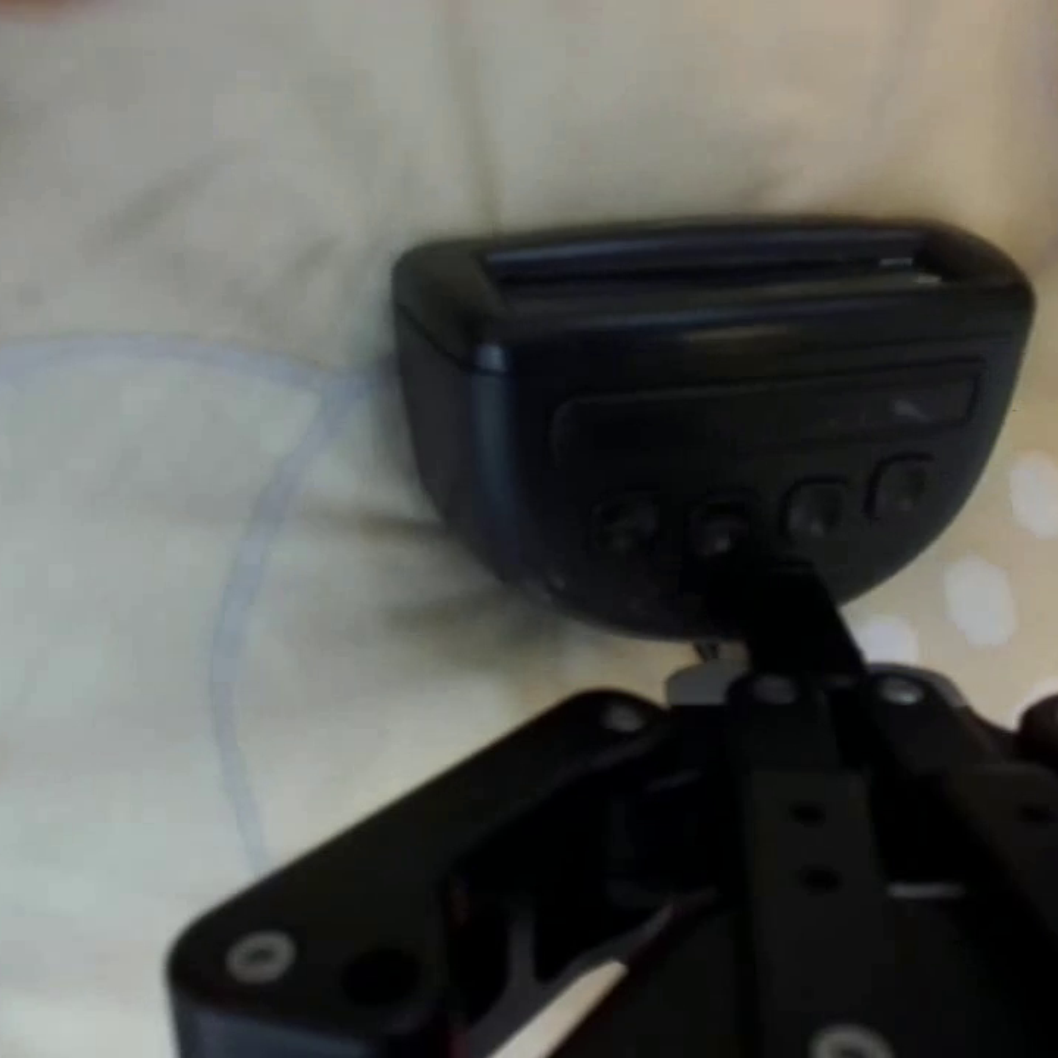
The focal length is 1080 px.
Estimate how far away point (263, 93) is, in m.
0.153
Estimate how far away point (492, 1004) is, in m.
0.101
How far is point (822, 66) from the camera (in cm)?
17.7
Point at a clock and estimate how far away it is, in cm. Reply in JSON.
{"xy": [713, 419], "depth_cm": 14.5}
